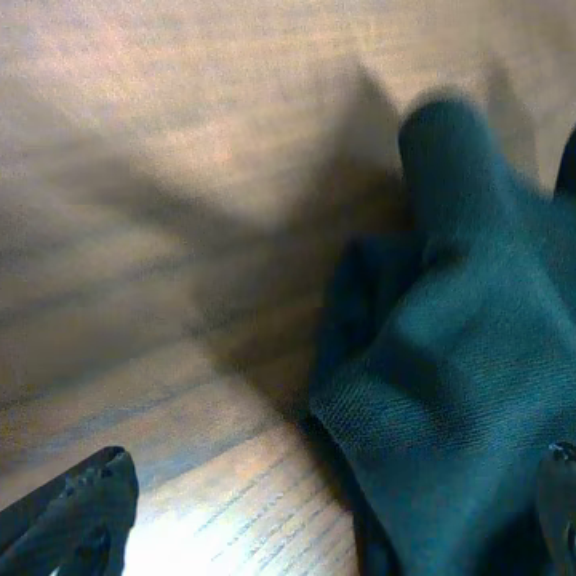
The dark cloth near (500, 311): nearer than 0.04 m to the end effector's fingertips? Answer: Nope.
